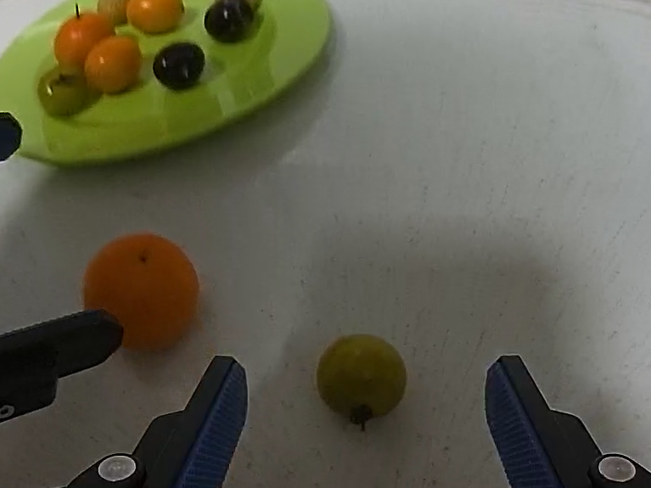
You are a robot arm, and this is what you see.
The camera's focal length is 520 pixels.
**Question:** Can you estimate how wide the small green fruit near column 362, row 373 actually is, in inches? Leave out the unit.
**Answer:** 1.1

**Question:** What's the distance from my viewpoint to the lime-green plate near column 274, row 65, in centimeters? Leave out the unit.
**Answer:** 26.2

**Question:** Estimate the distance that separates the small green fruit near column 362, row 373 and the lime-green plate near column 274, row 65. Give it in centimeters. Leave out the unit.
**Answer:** 17.5

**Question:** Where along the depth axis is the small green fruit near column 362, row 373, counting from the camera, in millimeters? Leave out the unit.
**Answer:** 152

